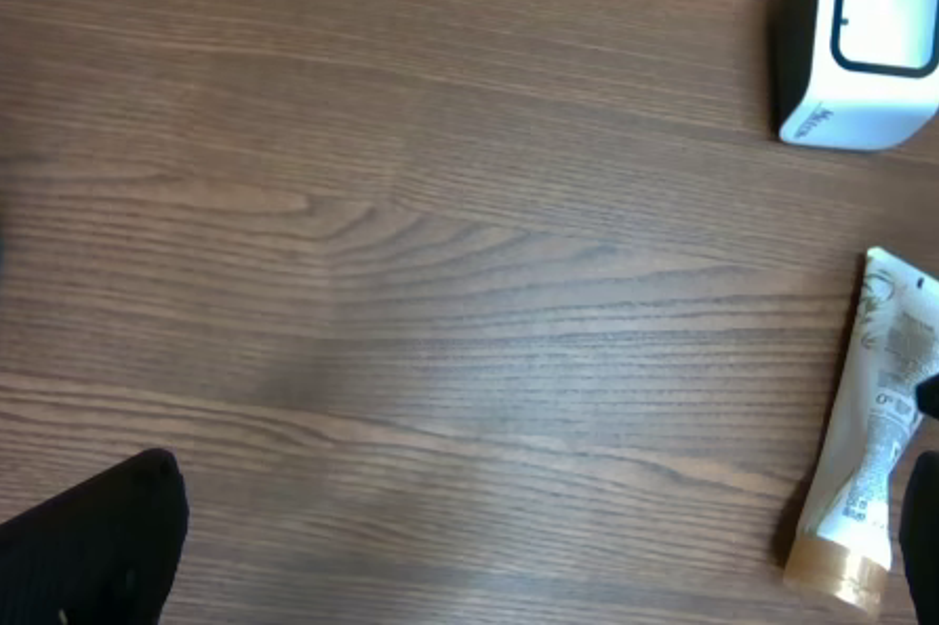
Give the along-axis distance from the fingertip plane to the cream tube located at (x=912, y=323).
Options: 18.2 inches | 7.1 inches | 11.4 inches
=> 11.4 inches
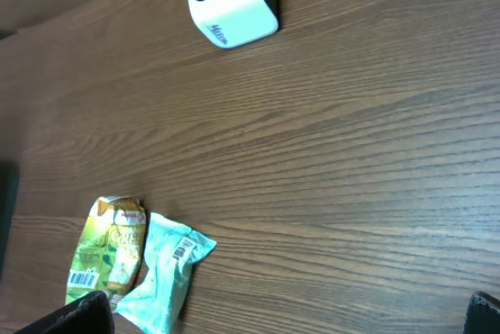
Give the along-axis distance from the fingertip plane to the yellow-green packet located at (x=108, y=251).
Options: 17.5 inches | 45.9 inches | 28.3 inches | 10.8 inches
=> 10.8 inches
